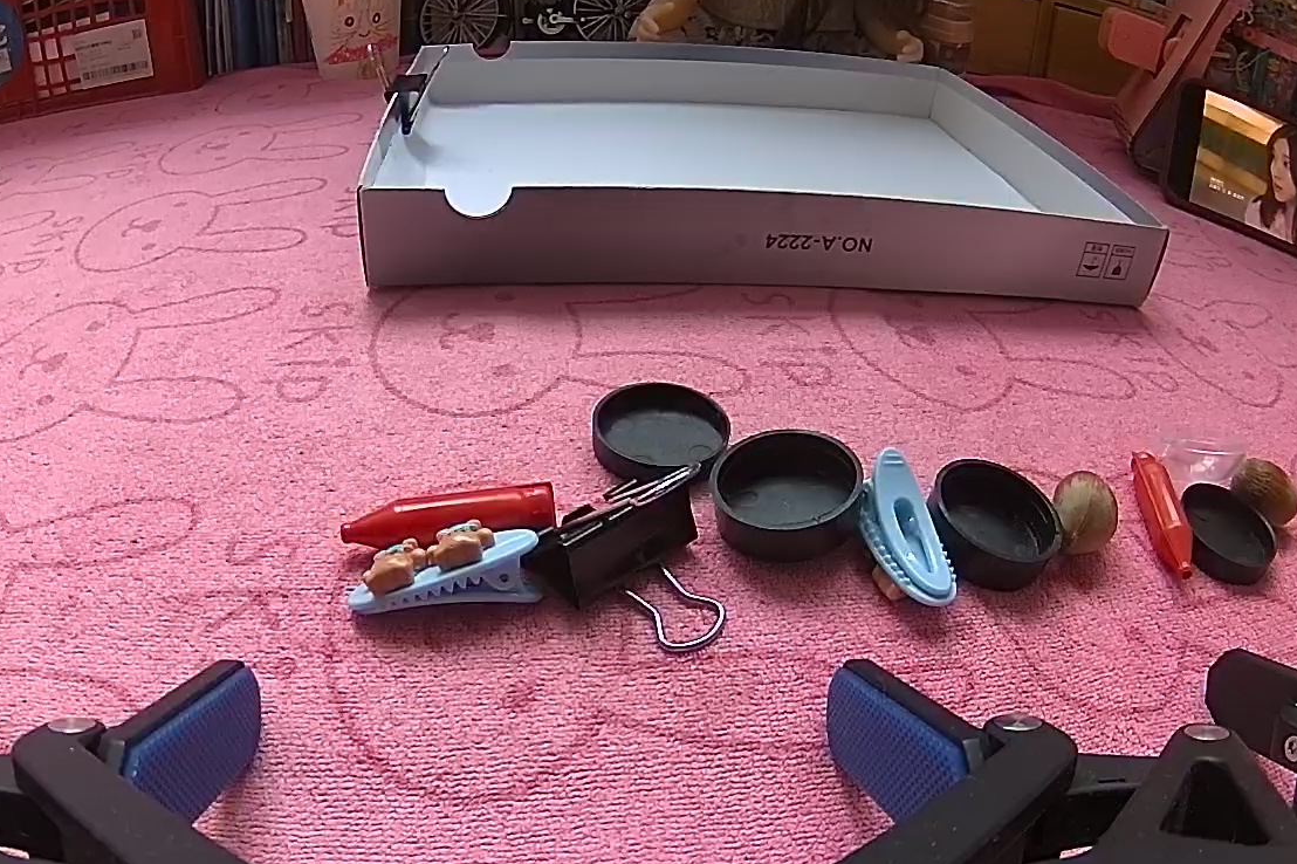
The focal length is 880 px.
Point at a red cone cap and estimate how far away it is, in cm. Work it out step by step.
Pixel: (452, 509)
Opposite edges: (339, 532), (555, 501)
Apparent size = √((555 - 339)² + (532 - 501)²) = 218 px
Physical size ≈ 4.6 cm
Distance = focal length × physical size / apparent size = 880 × 4.6 / 218 = 18.6 cm
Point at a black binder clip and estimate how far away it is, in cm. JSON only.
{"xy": [623, 534], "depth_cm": 17.3}
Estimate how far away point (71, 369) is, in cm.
24.8
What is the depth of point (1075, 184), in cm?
32.8
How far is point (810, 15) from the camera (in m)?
0.464
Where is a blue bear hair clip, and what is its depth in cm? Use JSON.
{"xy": [443, 573], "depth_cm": 16.7}
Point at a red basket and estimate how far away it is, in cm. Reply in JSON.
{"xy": [5, 5], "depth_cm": 47.9}
